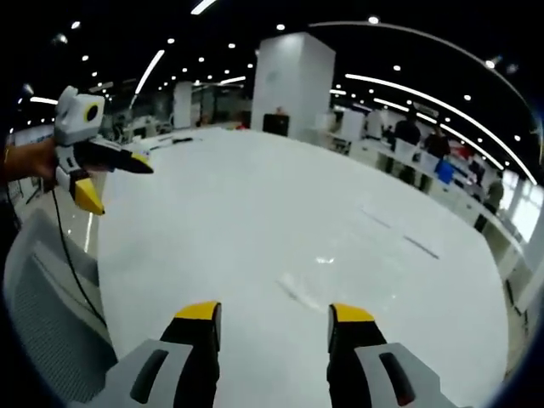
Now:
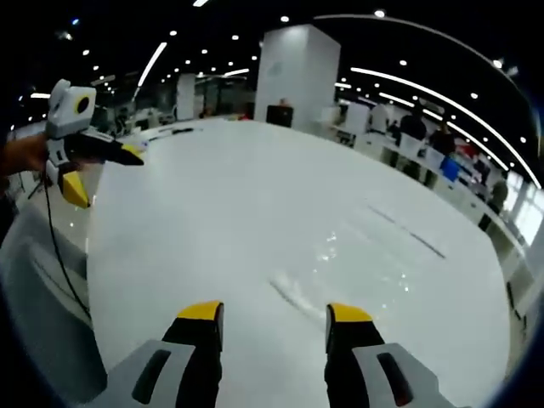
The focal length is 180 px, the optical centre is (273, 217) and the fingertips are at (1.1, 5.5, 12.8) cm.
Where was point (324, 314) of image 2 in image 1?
[327, 313]
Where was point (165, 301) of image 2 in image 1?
[175, 302]
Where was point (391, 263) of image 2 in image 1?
[388, 265]
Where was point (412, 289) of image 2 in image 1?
[409, 289]
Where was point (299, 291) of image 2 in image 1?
[303, 291]
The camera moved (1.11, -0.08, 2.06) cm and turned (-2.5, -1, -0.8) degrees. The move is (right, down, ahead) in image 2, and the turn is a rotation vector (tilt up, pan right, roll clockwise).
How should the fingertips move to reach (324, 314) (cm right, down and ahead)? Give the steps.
Match in image 1: (327, 313)
Lens distortion: too large to triangulate
Depth by eye ≈ 18.6 cm
Right of the camera ≈ 6.1 cm
Down from the camera ≈ 11.5 cm
From the fingertips = (right, down, depth) - fingertips = (6.1, 11.5, 18.6) - (1.1, 5.5, 12.8) = (5.0, 6.0, 5.8) cm
Would the fingertips close on that exact spot? no
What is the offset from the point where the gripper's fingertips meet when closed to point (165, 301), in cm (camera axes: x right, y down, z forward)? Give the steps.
Match in image 1: (175, 302)
Lens distortion: too large to triangulate
Depth by eye ≈ 17.0 cm
Right of the camera ≈ -12.9 cm
Down from the camera ≈ 10.0 cm
From the fingertips = (right, down, depth) - fingertips = (-12.9, 10.0, 17.0) - (1.1, 5.5, 12.8) = (-14.0, 4.5, 4.2) cm
Would the fingertips close on that exact spot? no
